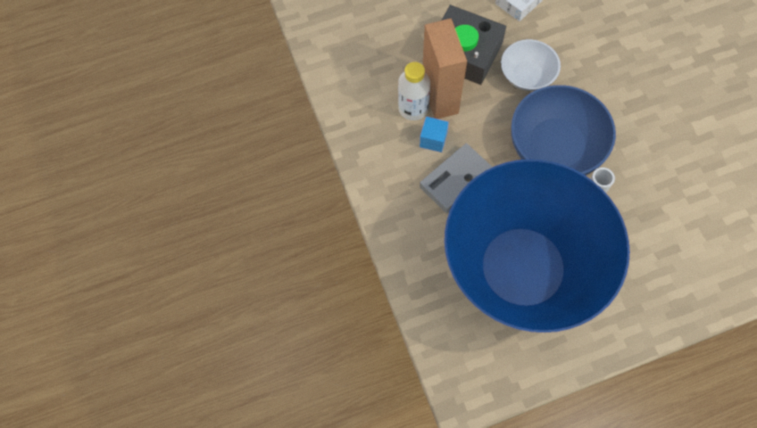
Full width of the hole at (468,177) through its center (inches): 0.6 inches
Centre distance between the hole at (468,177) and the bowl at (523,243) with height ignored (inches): 6.3 inches
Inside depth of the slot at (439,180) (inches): 0.7 inches
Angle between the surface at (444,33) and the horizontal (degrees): 0°
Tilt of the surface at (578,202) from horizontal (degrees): 62°
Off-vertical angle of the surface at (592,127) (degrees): 53°
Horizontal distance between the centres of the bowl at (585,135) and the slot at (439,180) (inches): 8.1 inches
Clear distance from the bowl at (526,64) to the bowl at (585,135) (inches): 0.4 inches
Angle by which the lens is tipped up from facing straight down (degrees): 22°
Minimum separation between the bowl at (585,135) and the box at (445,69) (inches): 3.4 inches
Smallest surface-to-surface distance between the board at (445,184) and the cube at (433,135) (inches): 0.8 inches
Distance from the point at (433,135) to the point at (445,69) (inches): 4.8 inches
